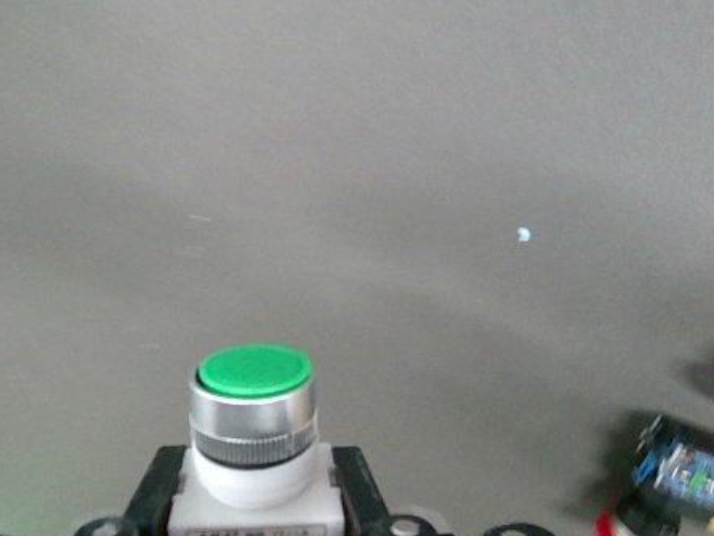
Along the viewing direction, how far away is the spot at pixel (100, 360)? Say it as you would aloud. thirty-five centimetres
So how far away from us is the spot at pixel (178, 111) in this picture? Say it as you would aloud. twenty-nine centimetres
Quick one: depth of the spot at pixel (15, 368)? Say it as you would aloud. thirty-six centimetres
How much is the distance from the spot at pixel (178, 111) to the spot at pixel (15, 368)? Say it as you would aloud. twenty centimetres
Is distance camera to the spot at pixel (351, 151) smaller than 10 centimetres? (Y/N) N
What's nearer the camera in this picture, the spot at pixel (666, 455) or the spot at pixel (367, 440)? the spot at pixel (666, 455)
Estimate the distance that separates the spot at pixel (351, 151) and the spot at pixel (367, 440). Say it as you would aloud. sixteen centimetres
